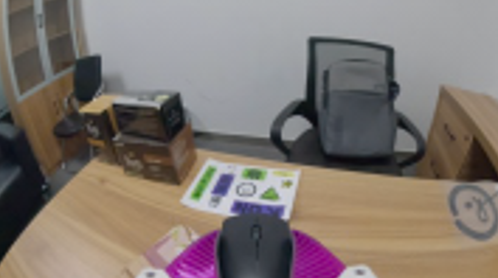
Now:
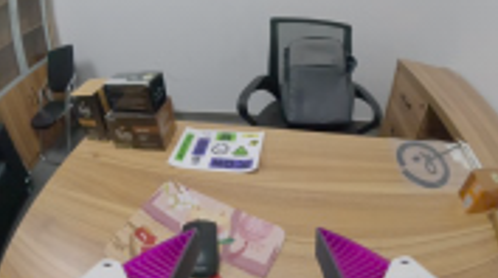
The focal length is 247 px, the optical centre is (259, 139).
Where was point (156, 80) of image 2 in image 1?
[171, 102]
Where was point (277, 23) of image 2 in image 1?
[315, 43]
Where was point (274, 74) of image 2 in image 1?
[311, 99]
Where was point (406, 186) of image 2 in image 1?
[458, 240]
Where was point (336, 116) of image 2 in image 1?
[377, 148]
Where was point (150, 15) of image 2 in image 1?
[181, 30]
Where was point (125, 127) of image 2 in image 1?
[134, 154]
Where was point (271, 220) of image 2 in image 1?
out of view
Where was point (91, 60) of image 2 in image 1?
[120, 72]
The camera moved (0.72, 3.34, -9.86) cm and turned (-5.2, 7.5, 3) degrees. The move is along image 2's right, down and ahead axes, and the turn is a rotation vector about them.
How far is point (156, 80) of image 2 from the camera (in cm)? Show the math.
Same point in image 1: (171, 102)
Lens distortion: too large to triangulate
Depth by eye ≈ 48.4 cm
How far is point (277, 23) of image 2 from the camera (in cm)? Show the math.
Same point in image 1: (315, 43)
Lens distortion: too large to triangulate
Depth by eye ≈ 114.6 cm
